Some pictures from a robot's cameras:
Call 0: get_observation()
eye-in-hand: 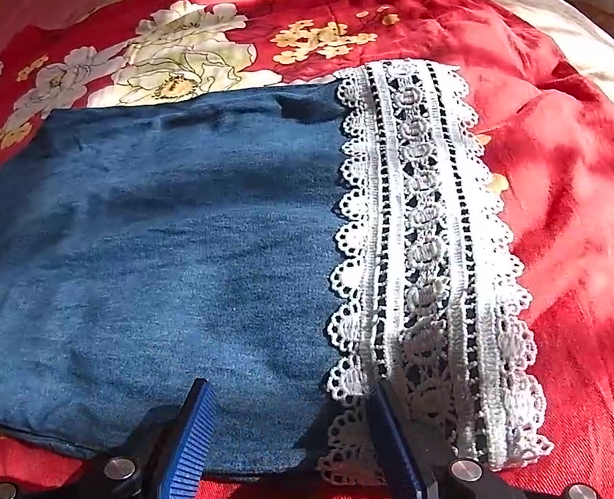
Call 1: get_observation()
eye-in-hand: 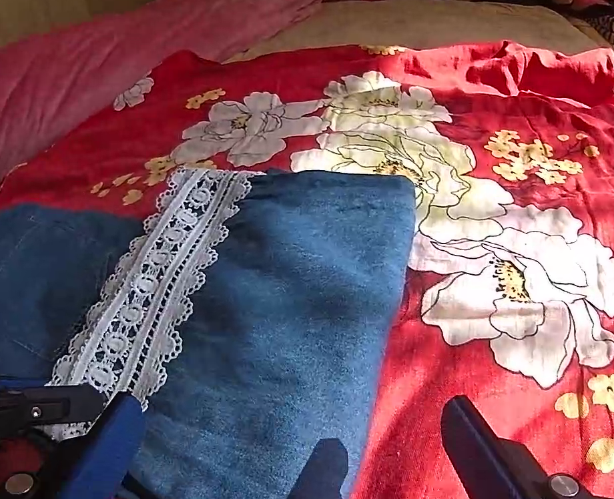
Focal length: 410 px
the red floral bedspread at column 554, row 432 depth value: 144 mm
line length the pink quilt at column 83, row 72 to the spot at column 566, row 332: 757 mm
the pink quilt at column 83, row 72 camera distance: 594 mm
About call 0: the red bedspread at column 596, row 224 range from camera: 158 mm
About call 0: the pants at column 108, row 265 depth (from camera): 185 mm
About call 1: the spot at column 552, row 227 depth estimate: 236 mm
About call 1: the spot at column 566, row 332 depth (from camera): 179 mm
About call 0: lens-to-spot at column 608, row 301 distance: 134 mm
